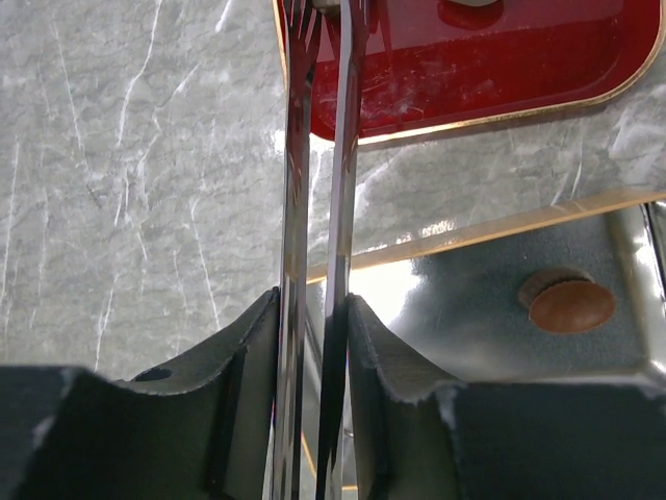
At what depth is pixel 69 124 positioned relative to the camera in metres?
0.286

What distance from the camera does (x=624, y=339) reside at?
0.204m

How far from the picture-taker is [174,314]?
0.289 metres

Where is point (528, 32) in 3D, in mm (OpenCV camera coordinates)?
(94, -105, 192)

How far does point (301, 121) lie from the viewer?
6.01 inches

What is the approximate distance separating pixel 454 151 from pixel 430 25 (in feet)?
0.210

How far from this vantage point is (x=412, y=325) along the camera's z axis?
23.7 cm

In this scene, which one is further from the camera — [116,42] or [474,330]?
[116,42]

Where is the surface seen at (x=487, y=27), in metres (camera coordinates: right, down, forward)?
(0.076, -0.110, 0.197)

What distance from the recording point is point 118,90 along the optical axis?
10.58 inches

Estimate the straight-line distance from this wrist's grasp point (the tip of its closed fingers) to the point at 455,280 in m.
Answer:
0.106

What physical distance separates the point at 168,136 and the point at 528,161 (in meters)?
0.216

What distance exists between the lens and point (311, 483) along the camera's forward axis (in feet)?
0.931

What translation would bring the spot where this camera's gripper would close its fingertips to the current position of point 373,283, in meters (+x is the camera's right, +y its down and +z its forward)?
(0.030, 0.001, 0.090)

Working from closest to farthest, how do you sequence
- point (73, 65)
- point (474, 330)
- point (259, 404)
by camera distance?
point (259, 404)
point (474, 330)
point (73, 65)

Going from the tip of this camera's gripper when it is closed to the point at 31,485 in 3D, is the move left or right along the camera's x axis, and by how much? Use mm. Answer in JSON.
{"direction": "left", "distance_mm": 16}

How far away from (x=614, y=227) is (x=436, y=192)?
0.086 metres

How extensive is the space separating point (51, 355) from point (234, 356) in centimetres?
33.5

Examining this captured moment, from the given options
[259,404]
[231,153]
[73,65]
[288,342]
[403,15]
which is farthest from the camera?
[73,65]

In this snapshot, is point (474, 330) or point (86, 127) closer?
point (474, 330)

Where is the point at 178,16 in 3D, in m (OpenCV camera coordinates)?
(-0.094, -0.144, 0.246)

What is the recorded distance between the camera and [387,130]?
8.34 inches

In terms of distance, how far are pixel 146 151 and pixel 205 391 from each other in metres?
0.251

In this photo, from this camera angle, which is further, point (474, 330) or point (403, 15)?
point (474, 330)

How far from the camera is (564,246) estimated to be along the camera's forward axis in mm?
204

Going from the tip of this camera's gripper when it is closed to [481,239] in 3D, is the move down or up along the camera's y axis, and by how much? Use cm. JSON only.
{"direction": "up", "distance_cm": 2.3}

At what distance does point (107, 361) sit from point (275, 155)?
21.6 centimetres
